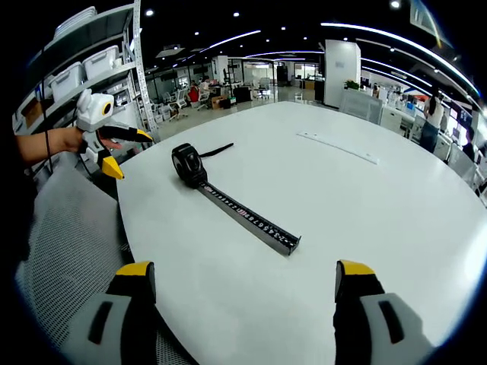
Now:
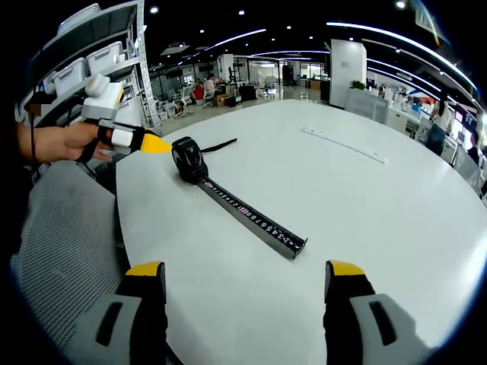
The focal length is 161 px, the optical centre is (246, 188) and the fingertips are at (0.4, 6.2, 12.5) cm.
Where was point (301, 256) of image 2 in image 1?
[296, 253]
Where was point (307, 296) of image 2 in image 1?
[303, 292]
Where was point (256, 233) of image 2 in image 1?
[255, 233]
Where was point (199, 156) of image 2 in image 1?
[199, 161]
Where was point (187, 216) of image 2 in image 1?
[189, 219]
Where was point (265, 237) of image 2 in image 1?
[262, 236]
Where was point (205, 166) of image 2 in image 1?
[204, 171]
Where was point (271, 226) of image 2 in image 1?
[267, 226]
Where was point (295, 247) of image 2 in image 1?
[289, 244]
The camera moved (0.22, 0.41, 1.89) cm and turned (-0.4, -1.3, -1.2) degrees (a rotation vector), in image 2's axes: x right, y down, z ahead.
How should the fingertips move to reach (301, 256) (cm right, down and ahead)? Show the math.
Same point in image 1: (296, 253)
Lens distortion: too large to triangulate
Estimated depth: about 18.4 cm
Right of the camera: about 7.0 cm
Down from the camera: about 8.7 cm
Offset = (right, down, depth) - fingertips = (7.0, 8.7, 18.4) - (0.4, 6.2, 12.5) = (6.6, 2.5, 5.9) cm
Between the fingers? no
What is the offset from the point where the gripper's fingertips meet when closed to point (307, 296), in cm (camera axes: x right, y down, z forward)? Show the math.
Same point in image 1: (303, 292)
Lens distortion: too large to triangulate
Estimated depth: about 14.2 cm
Right of the camera: about 6.9 cm
Down from the camera: about 12.3 cm
Offset = (right, down, depth) - fingertips = (6.9, 12.3, 14.2) - (0.4, 6.2, 12.5) = (6.5, 6.1, 1.7) cm
Between the fingers? no
